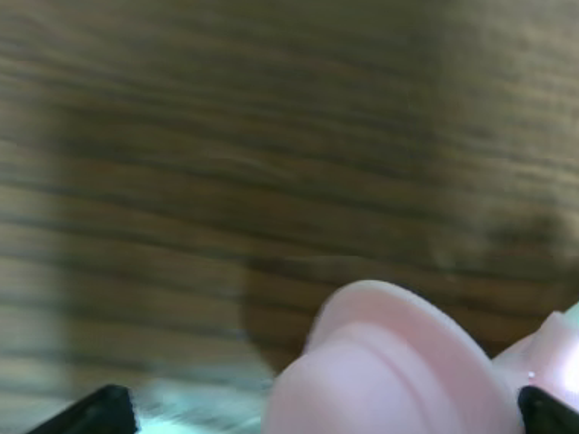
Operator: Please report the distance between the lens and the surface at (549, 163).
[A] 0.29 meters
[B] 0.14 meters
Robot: [B]
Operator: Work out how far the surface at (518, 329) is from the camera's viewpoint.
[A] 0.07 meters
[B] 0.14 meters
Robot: [B]
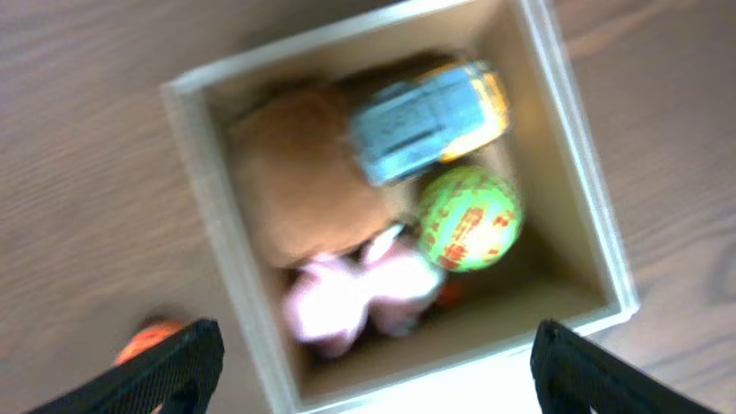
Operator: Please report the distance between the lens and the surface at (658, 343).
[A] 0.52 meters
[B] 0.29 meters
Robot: [B]
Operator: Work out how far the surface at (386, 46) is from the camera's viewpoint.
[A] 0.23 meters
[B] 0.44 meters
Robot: [A]
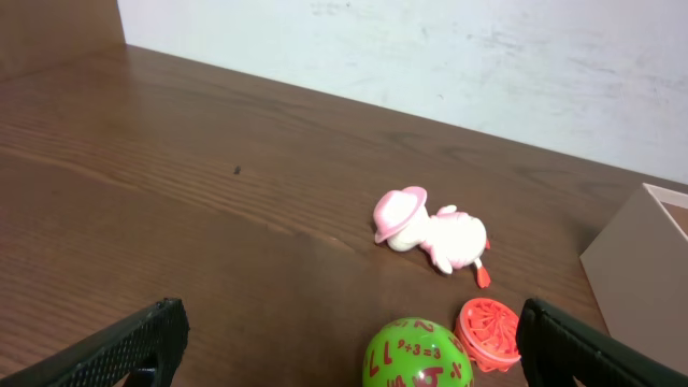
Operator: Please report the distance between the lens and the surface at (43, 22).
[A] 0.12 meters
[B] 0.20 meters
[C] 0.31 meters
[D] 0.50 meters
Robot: [D]
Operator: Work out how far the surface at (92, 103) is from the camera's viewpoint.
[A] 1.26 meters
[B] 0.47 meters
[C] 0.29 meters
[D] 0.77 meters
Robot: [B]
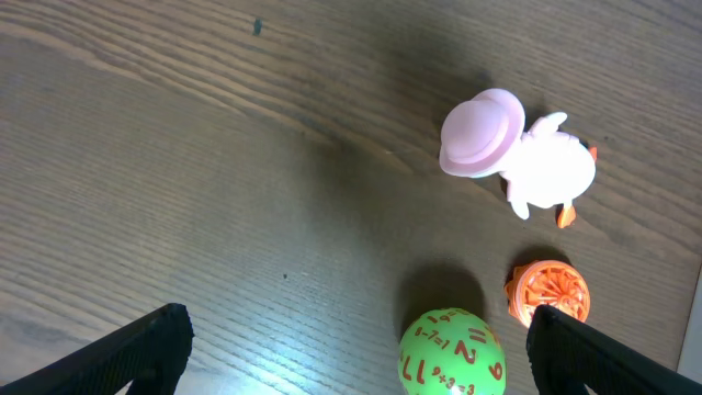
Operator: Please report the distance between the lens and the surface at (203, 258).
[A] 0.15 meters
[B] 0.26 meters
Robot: [B]
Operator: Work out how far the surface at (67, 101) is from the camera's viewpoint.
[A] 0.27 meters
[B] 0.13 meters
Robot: [A]
